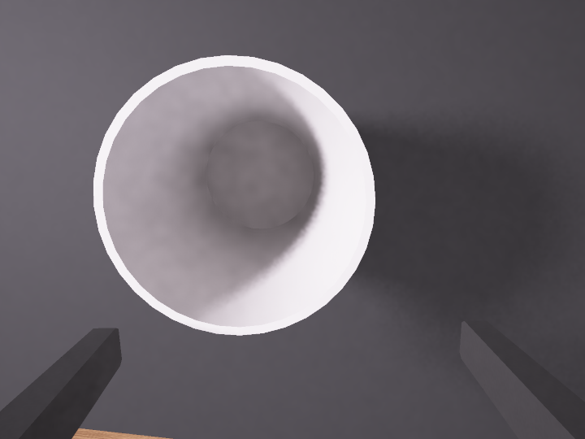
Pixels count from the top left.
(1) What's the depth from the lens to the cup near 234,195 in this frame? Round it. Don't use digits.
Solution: nine inches
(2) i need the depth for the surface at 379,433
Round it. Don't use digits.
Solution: ten inches
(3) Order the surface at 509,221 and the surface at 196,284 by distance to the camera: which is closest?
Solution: the surface at 196,284
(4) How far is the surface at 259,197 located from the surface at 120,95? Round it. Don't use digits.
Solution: four inches
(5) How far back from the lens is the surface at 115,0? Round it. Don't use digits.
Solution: nine inches
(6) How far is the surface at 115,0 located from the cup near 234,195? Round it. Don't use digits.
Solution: five inches
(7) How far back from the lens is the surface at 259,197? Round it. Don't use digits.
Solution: nine inches
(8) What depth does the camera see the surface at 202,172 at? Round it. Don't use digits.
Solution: nine inches
